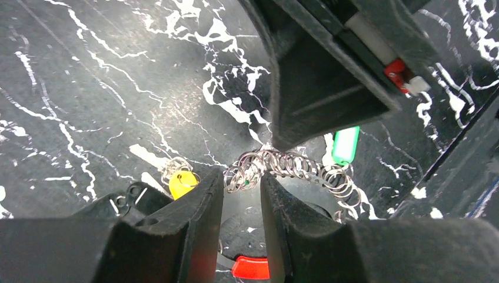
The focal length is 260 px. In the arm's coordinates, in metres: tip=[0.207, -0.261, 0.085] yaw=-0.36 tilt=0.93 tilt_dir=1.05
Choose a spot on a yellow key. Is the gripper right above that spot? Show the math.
Yellow key: pixel (182, 183)
Going straight down, the gripper lands at: (225, 167)
Offset right in the picture ≈ -0.035 m
Offset up in the picture ≈ -0.012 m
Picture right, in the arm's axes = (cos(yaw), sin(yaw)) = (cos(-0.36), sin(-0.36)) = (0.936, -0.352)
Picture up, in the arm's axes = (-sin(yaw), cos(yaw)) = (0.352, 0.936)
Move = offset right × picture right + offset up × picture up = -0.035 × (0.936, -0.352) + (-0.012) × (0.352, 0.936) = (-0.037, 0.001) m
New position = tip + move = (0.207, -0.261) + (-0.037, 0.001) = (0.170, -0.260) m
Length of the move = √((-0.037)² + 0.001²) = 0.037 m
Lined up (within 0.02 m)? 0.037 ≥ 0.02, so no
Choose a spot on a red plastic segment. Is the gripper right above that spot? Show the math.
Red plastic segment: pixel (250, 268)
Going straight down, the gripper lands at: (225, 167)
Offset right in the picture ≈ 0.022 m
Offset up in the picture ≈ -0.087 m
Picture right, in the arm's axes = (cos(yaw), sin(yaw)) = (cos(-0.36), sin(-0.36)) = (0.936, -0.352)
Picture up, in the arm's axes = (-sin(yaw), cos(yaw)) = (0.352, 0.936)
Move = offset right × picture right + offset up × picture up = 0.022 × (0.936, -0.352) + (-0.087) × (0.352, 0.936) = (-0.010, -0.089) m
New position = tip + move = (0.207, -0.261) + (-0.010, -0.089) = (0.197, -0.350) m
Length of the move = √((-0.010)² + (-0.089)²) = 0.090 m
Lined up (within 0.02 m)? 0.090 ≥ 0.02, so no
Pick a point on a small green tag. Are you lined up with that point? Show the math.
Small green tag: pixel (347, 135)
Going straight down, the gripper lands at: (225, 167)
Offset right in the picture ≈ 0.114 m
Offset up in the picture ≈ 0.028 m
Picture right, in the arm's axes = (cos(yaw), sin(yaw)) = (cos(-0.36), sin(-0.36)) = (0.936, -0.352)
Picture up, in the arm's axes = (-sin(yaw), cos(yaw)) = (0.352, 0.936)
Move = offset right × picture right + offset up × picture up = 0.114 × (0.936, -0.352) + 0.028 × (0.352, 0.936) = (0.117, -0.014) m
New position = tip + move = (0.207, -0.261) + (0.117, -0.014) = (0.324, -0.275) m
Length of the move = √(0.117² + (-0.014)²) = 0.118 m
Lined up (within 0.02 m)? 0.118 ≥ 0.02, so no
